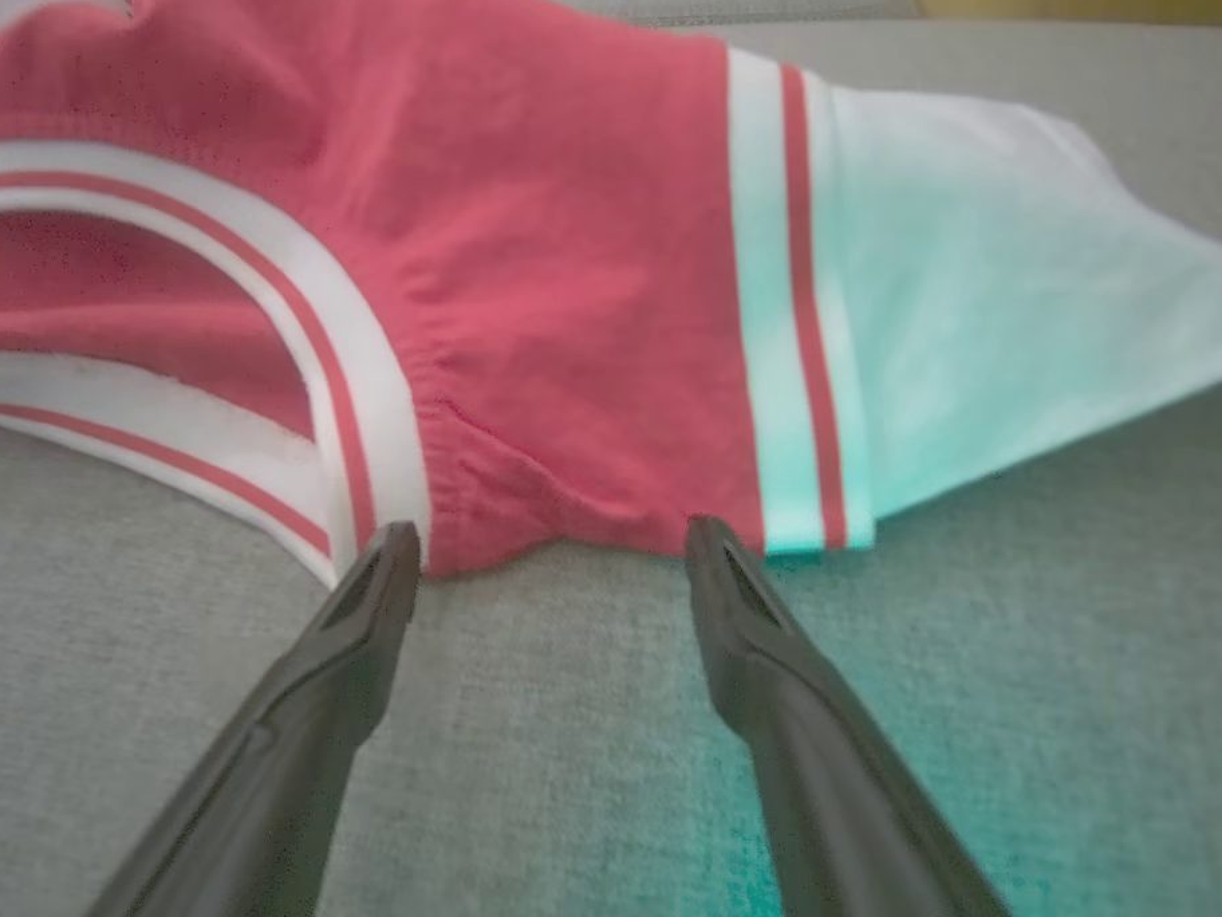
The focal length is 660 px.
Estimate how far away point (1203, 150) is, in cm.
18.7
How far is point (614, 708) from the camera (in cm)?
11.0
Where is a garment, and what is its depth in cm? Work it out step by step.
Location: (383, 244)
Opposite edges: (438, 573), (583, 17)
Size in pixels = √((583 - 438)² + (573 - 17)²) = 575 px
Actual size ≈ 11.1 cm
Depth = focal length × actual size / size in pixels = 660 × 11.1 / 575 = 12.7 cm
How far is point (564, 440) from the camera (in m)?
0.121
